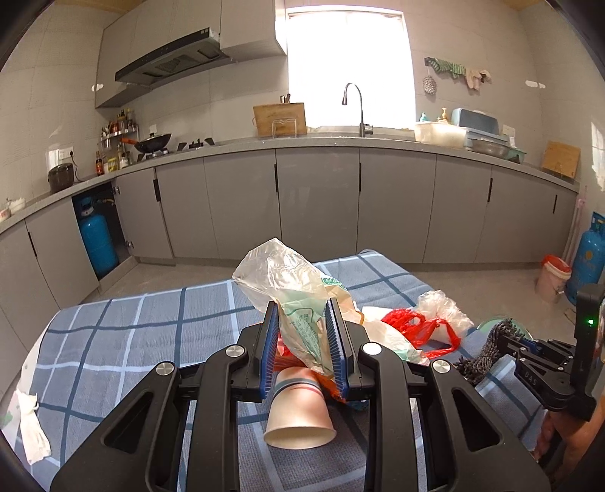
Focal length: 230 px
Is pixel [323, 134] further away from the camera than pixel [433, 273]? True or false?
true
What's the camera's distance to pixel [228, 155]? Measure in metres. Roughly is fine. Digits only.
1.2
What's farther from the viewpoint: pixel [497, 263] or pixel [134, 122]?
pixel [134, 122]
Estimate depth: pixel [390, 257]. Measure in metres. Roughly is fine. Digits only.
1.3
